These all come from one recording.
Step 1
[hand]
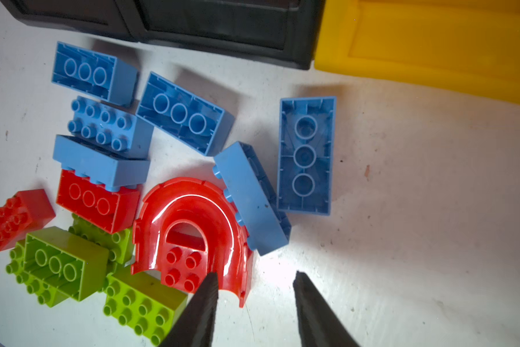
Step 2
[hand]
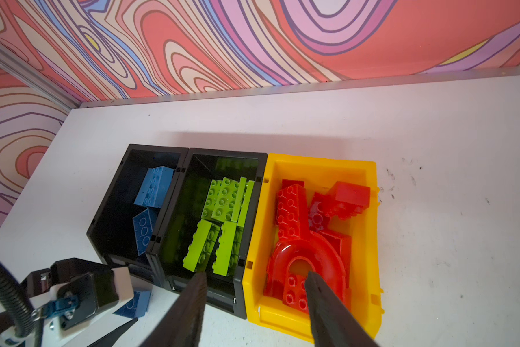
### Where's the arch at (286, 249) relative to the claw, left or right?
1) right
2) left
1)

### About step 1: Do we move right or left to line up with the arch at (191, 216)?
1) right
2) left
2)

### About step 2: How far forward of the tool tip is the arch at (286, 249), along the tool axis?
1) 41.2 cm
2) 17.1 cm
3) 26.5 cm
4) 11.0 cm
4)

